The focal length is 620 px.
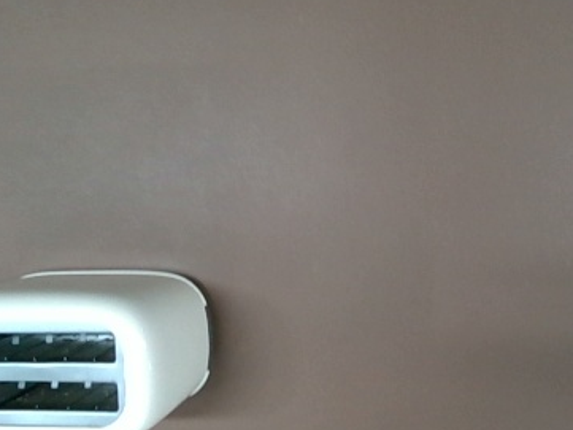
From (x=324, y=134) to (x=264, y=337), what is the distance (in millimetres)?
222

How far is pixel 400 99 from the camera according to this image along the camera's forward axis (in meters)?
0.63

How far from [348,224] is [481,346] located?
188 millimetres

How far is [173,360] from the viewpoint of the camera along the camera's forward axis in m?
0.56

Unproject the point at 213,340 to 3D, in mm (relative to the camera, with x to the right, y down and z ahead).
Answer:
(-78, 135, 664)

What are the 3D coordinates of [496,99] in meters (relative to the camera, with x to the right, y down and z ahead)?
(0.210, -0.116, 0.609)

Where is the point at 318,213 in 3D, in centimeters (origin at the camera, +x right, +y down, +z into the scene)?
(3.4, -0.1, 64.2)

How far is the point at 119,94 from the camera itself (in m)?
0.68

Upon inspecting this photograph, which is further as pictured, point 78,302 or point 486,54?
point 486,54

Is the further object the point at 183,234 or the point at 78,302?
the point at 183,234

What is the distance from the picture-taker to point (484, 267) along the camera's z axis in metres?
0.61

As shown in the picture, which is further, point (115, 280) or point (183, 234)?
point (183, 234)

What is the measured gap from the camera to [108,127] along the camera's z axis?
681mm

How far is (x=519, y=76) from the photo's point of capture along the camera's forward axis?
1.984 ft

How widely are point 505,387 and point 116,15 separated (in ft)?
1.84

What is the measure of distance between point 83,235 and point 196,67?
0.22 meters

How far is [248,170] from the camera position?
0.66 meters

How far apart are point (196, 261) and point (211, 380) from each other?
130mm

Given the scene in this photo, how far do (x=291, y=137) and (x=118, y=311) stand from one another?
0.25m

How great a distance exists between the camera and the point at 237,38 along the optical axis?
0.66 meters

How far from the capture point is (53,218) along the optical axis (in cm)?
69.3
